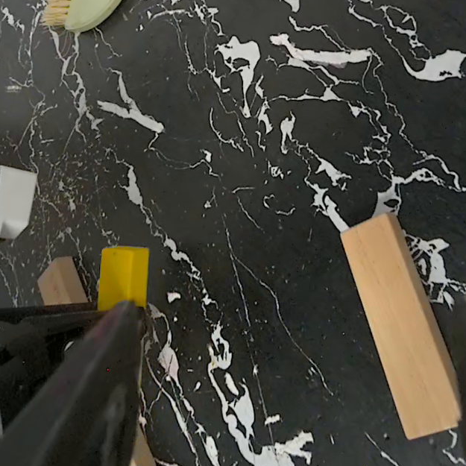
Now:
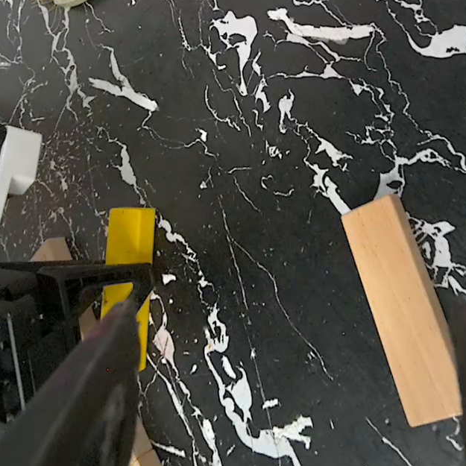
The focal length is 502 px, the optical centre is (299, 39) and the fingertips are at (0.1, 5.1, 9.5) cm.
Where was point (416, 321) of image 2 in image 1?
[412, 336]
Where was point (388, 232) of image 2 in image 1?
[385, 249]
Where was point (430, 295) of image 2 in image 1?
[426, 310]
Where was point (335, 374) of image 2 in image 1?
[335, 389]
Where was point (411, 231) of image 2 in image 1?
[407, 248]
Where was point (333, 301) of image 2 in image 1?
[332, 317]
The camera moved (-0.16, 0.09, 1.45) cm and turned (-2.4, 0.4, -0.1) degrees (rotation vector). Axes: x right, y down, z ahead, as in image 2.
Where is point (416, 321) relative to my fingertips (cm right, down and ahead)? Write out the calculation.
Same point in image 1: (412, 336)
Lens distortion: small, but non-square pixels can throw off triangulation
Depth ~ 23.0 cm
Right of the camera ~ 5.4 cm
Down from the camera ~ 12.1 cm
Offset = (right, down, depth) - fingertips = (5.4, 12.1, 23.0) - (0.1, 5.1, 9.5) = (5.3, 7.0, 13.5) cm
Between the fingers? no
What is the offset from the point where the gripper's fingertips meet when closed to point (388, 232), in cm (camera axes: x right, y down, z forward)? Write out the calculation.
Same point in image 1: (385, 249)
Lens distortion: small
Without the rotation = (385, 249) rotated by (2.4, -0.4, 0.1) degrees = (380, 225)
Parallax in x = 380 - 388 = -8 px, too small to triangulate
Depth ~ 24.5 cm
Right of the camera ~ 4.3 cm
Down from the camera ~ 8.8 cm
Offset = (right, down, depth) - fingertips = (4.3, 8.8, 24.5) - (0.1, 5.1, 9.5) = (4.2, 3.7, 15.0) cm
Between the fingers? no
